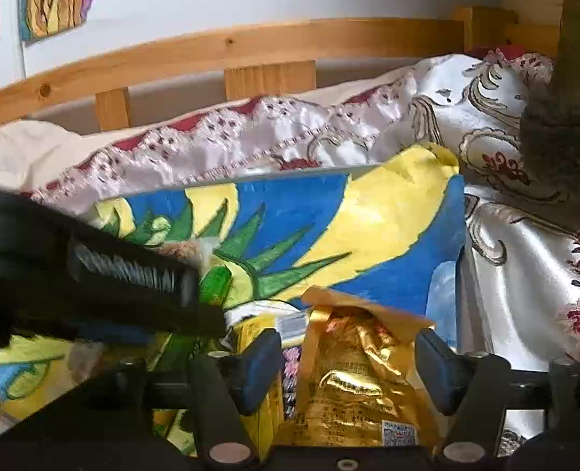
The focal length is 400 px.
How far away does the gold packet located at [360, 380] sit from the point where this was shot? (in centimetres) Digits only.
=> 15.6
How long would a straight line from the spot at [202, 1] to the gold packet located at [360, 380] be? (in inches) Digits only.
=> 21.6
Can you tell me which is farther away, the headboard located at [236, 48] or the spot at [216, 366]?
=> headboard located at [236, 48]
